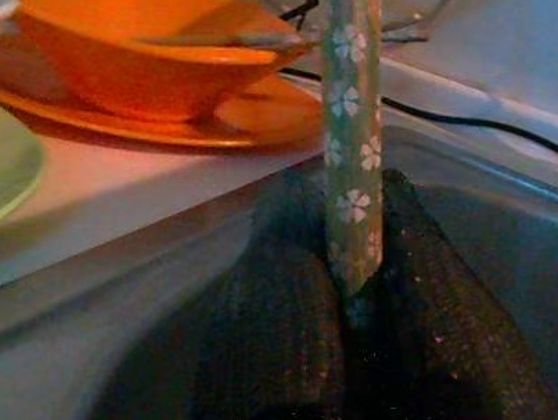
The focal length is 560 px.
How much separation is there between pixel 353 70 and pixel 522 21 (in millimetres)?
390

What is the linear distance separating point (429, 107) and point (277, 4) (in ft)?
0.55

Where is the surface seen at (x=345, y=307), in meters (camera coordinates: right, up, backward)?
(0.008, -0.012, -0.071)

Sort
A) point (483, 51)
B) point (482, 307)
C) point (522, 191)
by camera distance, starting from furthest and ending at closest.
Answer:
point (483, 51) → point (522, 191) → point (482, 307)

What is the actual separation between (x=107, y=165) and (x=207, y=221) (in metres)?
0.06

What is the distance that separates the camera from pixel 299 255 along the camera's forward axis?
68 millimetres

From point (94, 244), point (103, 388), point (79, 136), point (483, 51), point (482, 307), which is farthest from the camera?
point (483, 51)

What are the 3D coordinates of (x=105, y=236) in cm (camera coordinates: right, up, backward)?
(-6.6, -1.0, -21.6)

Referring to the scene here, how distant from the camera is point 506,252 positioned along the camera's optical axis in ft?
1.15

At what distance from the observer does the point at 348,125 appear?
0.07 metres

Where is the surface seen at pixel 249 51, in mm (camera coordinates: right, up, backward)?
(-14, 77, -267)

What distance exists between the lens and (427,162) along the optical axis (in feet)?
1.20

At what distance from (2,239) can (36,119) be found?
110mm

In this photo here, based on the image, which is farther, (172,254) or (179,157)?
(179,157)

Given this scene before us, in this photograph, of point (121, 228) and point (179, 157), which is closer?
point (121, 228)

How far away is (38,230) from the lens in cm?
20.7

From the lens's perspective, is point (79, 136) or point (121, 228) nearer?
point (121, 228)

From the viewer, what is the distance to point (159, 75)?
10.49 inches

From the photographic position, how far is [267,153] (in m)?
0.32

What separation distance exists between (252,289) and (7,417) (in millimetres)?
103

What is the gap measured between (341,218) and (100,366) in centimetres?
11.7

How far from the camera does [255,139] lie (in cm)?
30.3

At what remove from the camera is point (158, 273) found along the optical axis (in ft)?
0.67
